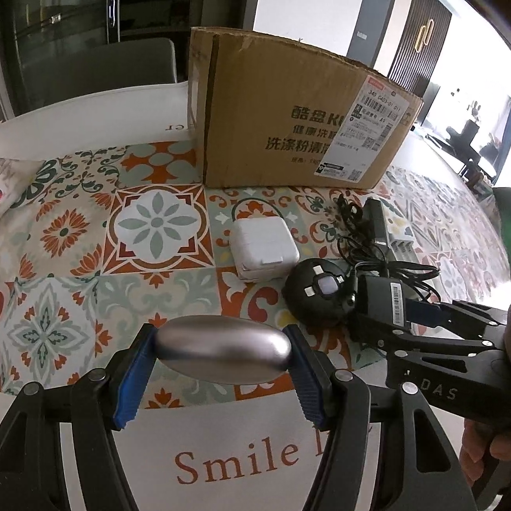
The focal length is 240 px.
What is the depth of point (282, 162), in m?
0.21
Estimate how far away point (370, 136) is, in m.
0.19
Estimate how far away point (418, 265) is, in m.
0.17
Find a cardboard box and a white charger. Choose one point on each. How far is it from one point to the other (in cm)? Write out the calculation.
Cardboard box: pixel (278, 111), depth: about 16.1 cm
White charger: pixel (265, 252), depth: about 16.8 cm
Difference across the image: about 11.7 cm
Depth difference = 16.8 - 16.1 = 0.7 cm
Straight-line distance = sqrt(difference across the image^2 + depth difference^2) = sqrt(11.7^2 + 0.7^2) = 11.7 cm
